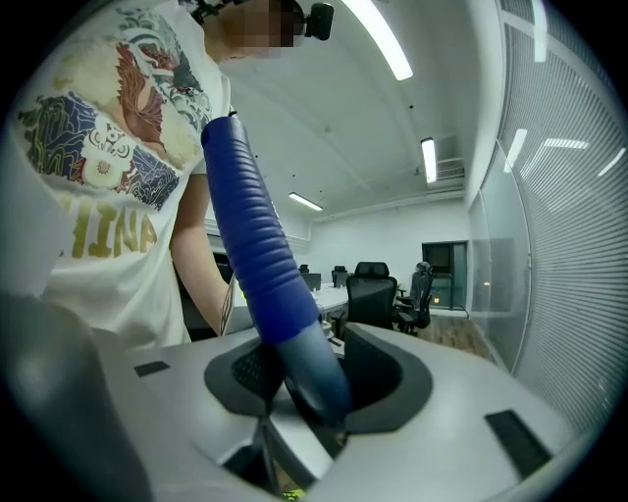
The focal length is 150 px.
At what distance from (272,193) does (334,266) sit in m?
3.215

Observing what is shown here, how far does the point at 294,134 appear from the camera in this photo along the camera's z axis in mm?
2439

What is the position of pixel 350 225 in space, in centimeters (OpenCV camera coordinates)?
(113.2, -78.1, 478.2)

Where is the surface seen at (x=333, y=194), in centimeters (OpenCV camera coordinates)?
(54.3, -180.3, 465.7)

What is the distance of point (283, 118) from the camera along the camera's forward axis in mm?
2060

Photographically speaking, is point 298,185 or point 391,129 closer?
point 391,129

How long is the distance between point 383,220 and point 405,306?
3028mm

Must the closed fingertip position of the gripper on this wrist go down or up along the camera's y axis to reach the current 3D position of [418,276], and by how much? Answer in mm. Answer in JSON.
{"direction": "down", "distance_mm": 458}

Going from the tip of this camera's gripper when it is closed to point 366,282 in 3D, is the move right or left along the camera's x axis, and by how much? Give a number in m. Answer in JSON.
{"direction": "right", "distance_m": 0.541}

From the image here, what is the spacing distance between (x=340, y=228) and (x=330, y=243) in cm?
63.0

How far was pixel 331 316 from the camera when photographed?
1.219 metres

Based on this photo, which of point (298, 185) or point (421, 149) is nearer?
point (421, 149)

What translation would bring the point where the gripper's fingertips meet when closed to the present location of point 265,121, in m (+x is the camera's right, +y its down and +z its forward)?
(-0.910, -2.364, 1.974)

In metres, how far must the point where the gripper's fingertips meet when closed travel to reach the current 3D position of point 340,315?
1.266

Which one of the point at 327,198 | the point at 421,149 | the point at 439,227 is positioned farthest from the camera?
the point at 327,198

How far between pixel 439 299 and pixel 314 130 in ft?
16.440

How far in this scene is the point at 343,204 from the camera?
16.147 feet

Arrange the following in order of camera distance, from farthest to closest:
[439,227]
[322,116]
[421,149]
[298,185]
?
[298,185]
[439,227]
[421,149]
[322,116]

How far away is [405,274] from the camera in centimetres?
363.4

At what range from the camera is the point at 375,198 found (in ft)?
13.814

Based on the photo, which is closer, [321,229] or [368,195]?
[368,195]

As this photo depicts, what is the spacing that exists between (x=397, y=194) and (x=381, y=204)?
21.87 inches

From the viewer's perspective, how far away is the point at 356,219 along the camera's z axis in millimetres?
4669

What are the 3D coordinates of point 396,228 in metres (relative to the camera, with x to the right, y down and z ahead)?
(2.272, -0.585, 3.866)

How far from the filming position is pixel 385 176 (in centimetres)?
355.2

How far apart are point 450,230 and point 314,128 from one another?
394.1 centimetres

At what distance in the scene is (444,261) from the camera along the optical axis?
319.4 centimetres
